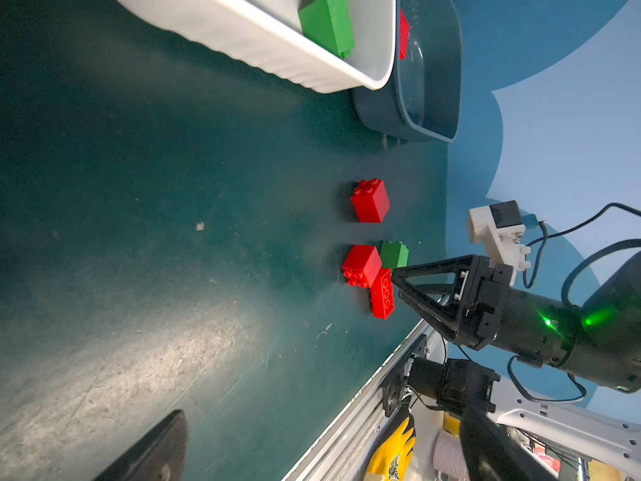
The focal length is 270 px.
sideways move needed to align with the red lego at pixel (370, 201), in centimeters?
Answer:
right by 6.0 cm
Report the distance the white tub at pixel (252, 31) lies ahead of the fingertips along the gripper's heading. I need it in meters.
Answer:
approximately 0.122 m
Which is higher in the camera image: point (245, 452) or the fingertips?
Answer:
the fingertips
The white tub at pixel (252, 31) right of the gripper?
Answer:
no
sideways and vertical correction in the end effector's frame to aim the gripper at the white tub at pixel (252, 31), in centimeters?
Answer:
left by 3.6 cm and up by 12.7 cm
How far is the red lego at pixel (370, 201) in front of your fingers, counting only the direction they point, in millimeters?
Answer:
approximately 256 mm
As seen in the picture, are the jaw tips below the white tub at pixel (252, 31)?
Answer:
yes
